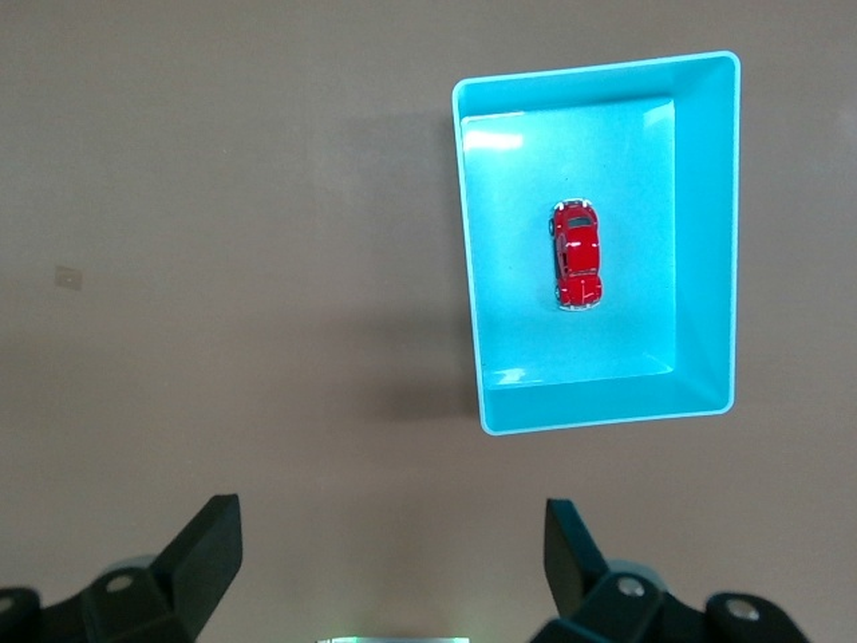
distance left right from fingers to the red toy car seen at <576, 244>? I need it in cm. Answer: right by 16.0 cm
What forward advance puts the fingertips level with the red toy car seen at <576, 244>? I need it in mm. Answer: 369 mm
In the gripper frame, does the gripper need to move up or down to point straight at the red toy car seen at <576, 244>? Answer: up
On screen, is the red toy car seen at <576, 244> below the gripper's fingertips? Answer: no
